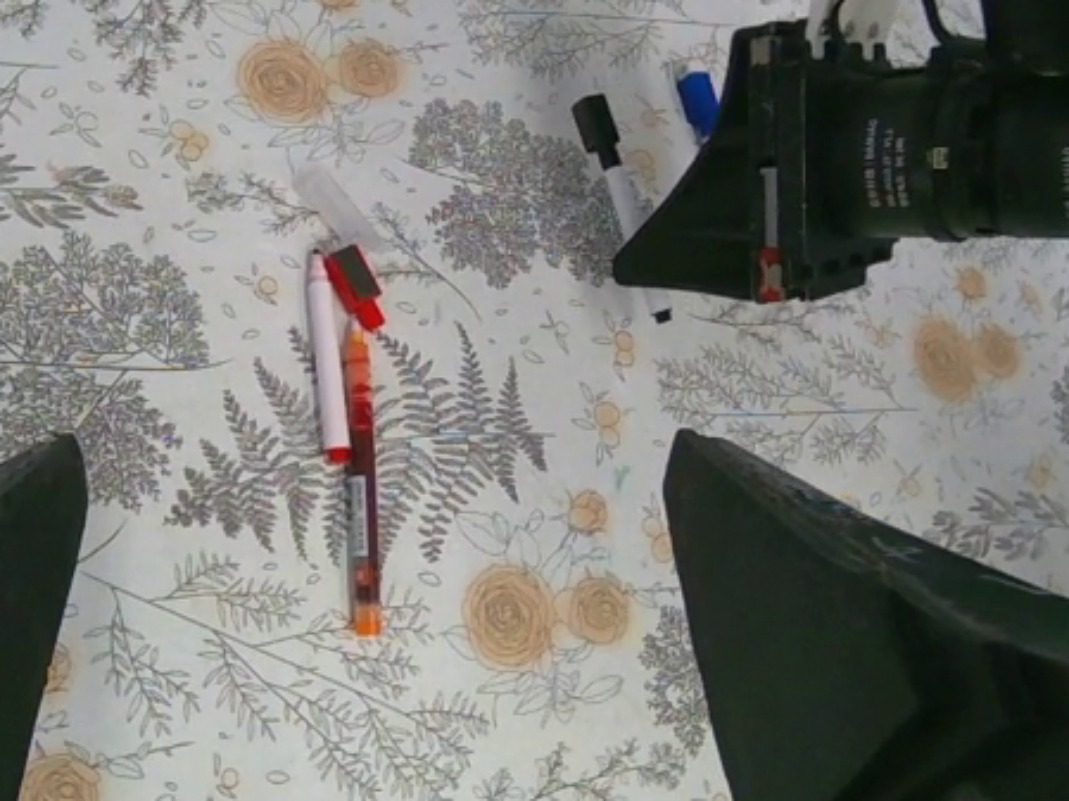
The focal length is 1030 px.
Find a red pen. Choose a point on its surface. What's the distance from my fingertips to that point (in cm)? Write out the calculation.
Where the fingertips would meet: pixel (376, 461), depth ≈ 14.9 cm
Red pen: pixel (362, 476), depth ≈ 38.4 cm
Forward = object depth - fingertip depth = 38.4 - 14.9 = 23.5 cm
Right of the fingertips ≈ -0.9 cm
Down from the fingertips ≈ 3.5 cm
Distance = √(forward² + right² + down²) = √(23.5² + (-0.9)² + 3.5²) = 23.8 cm
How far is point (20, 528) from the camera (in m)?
0.12
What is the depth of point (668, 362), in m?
0.46
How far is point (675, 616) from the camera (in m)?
0.42
